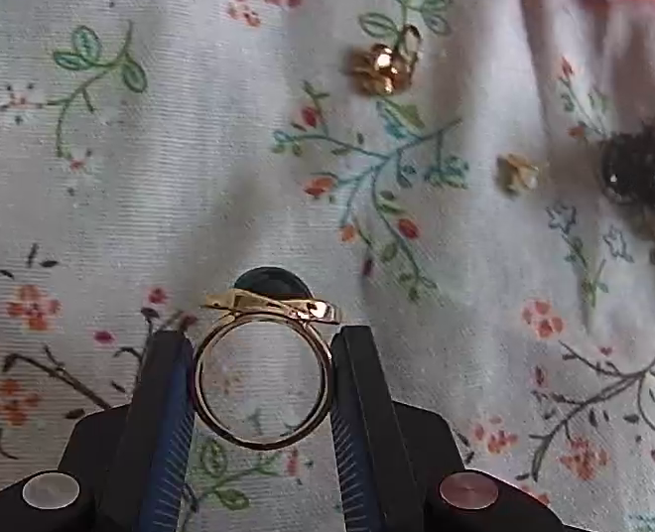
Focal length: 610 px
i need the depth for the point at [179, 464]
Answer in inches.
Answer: 3.9 in.
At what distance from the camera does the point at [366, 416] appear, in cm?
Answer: 9.8 cm.
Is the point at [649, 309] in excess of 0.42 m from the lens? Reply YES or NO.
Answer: NO.
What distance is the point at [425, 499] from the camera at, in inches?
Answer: 3.3 in.
